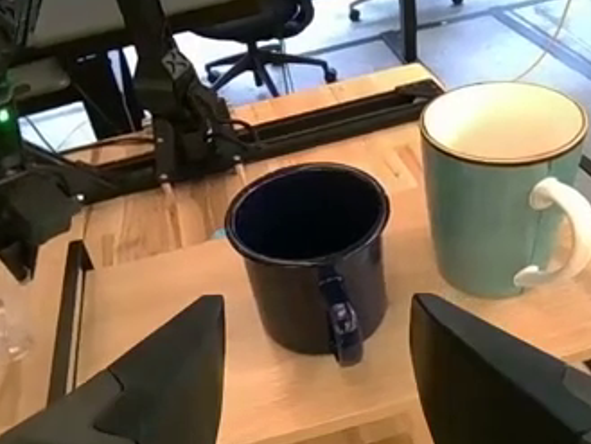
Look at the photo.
(1) Find the distance between the spot at pixel [97, 414] and the camera.
Solution: The depth is 6.2 centimetres.
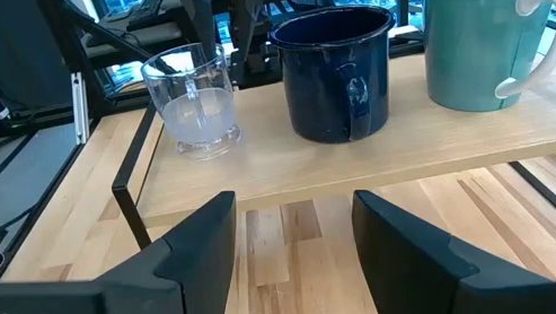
(2) Find the distance between the shelf seen at [404, 159] and the camera.
Solution: The depth is 28.3 centimetres.
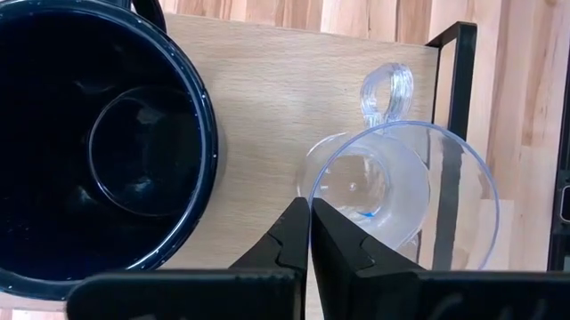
(3) Find the distance between the shelf seen at [257, 107] and the camera.
Solution: The depth is 19.0 centimetres.
